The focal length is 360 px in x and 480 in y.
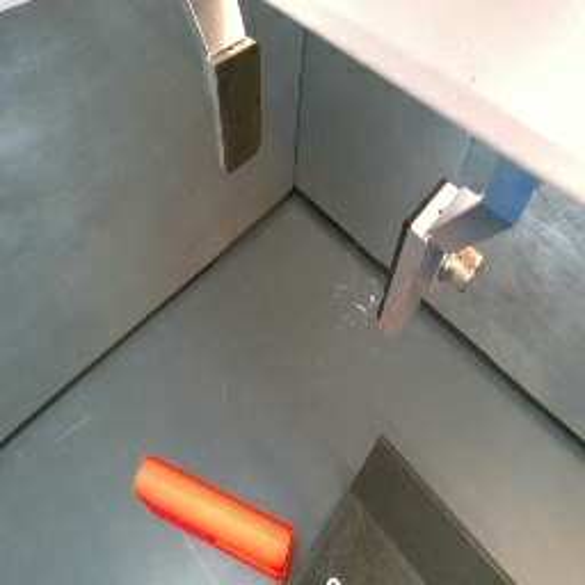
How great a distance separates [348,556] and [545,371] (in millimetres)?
193

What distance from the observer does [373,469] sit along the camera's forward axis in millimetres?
250

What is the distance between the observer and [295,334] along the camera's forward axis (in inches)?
12.99

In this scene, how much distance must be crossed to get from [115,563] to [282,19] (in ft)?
1.339

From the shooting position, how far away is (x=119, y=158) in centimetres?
31.2

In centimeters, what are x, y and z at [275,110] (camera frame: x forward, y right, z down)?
(39.0, -1.1, -15.1)

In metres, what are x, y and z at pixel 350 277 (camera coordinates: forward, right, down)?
(0.360, 0.065, -0.013)

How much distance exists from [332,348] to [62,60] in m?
0.288

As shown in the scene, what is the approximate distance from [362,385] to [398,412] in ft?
0.111

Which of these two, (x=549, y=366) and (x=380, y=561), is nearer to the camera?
(x=380, y=561)

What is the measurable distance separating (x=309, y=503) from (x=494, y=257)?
218 mm

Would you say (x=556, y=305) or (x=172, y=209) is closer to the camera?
(x=556, y=305)

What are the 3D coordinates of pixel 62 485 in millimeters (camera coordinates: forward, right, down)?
(270, -170, 109)

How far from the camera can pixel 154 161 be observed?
1.073 feet

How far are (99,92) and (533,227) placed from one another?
37.3 centimetres

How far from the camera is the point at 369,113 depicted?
1.193 feet

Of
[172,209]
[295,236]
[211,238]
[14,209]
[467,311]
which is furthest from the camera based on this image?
[295,236]

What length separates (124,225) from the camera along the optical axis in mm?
317

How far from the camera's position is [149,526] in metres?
0.256

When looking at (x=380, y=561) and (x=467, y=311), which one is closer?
(x=380, y=561)

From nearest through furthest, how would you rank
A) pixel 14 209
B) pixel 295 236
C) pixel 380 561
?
pixel 380 561, pixel 14 209, pixel 295 236

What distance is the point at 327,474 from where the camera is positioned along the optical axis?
10.74 inches

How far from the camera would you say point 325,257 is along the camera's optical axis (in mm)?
372
